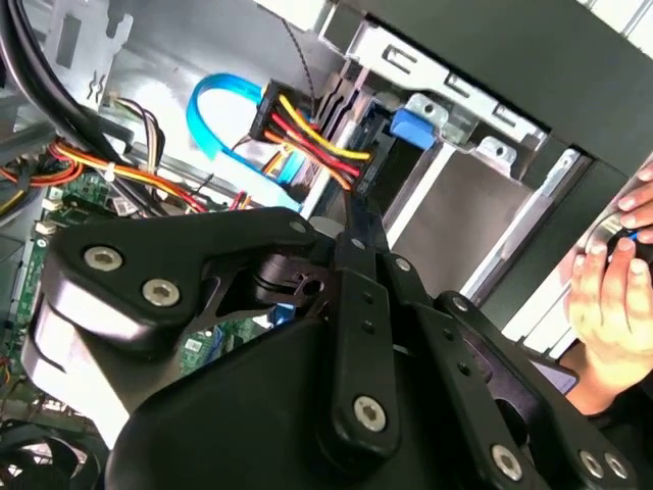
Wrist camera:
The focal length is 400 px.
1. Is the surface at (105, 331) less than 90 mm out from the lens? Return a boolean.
true
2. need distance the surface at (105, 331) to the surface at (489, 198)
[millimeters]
201 mm
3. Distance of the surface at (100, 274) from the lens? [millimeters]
70 mm
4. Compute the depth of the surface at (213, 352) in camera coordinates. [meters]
0.359 m
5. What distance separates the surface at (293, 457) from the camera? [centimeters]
6.0 cm
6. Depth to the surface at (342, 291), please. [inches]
3.6 in
